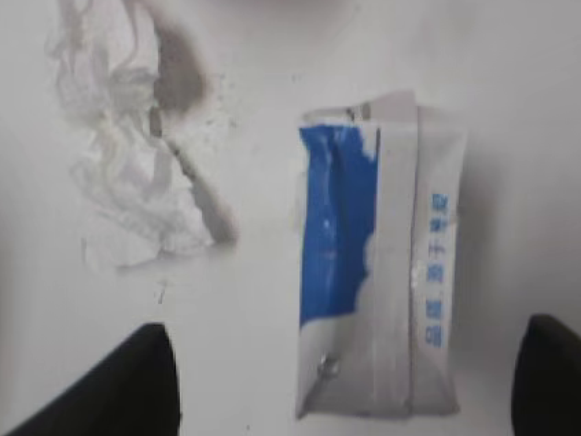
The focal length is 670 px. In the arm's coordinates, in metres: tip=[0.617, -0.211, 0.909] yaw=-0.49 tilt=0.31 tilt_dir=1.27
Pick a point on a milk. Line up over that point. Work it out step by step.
Milk: at (372, 275)
Spot straight below the gripper: (352, 342)
Gap right in the image ≈ 0.004 m
Gap up in the image ≈ 0.014 m
Image right, in the arm's axes = (cos(yaw), sin(yaw)) = (cos(-0.49), sin(-0.49)) = (0.882, -0.471)
Image up, in the arm's axes = (-sin(yaw), cos(yaw)) = (0.471, 0.882)
Move = gap right · image right + gap up · image up = 0.004 · (0.882, -0.471) + 0.014 · (0.471, 0.882) = (0.010, 0.010) m
New position = tip + move = (0.617, -0.211) + (0.010, 0.010) = (0.627, -0.201) m
Distance to move = √(0.010² + 0.010²) = 0.014 m
Already lined up (within 0.02 m)? 0.014 < 0.02, so yes
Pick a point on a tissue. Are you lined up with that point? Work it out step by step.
Tissue: at (120, 151)
Spot straight below the gripper: (352, 342)
Gap right in the image ≈ -0.079 m
Gap up in the image ≈ 0.040 m
Image right, in the arm's axes = (cos(yaw), sin(yaw)) = (cos(-0.49), sin(-0.49)) = (0.882, -0.471)
Image up, in the arm's axes = (-sin(yaw), cos(yaw)) = (0.471, 0.882)
Move = gap right · image right + gap up · image up = -0.079 · (0.882, -0.471) + 0.040 · (0.471, 0.882) = (-0.051, 0.072) m
New position = tip + move = (0.617, -0.211) + (-0.051, 0.072) = (0.566, -0.139) m
Distance to move = √((-0.051)² + 0.072²) = 0.088 m
Lined up (within 0.02 m)? 0.088 ≥ 0.02, so no
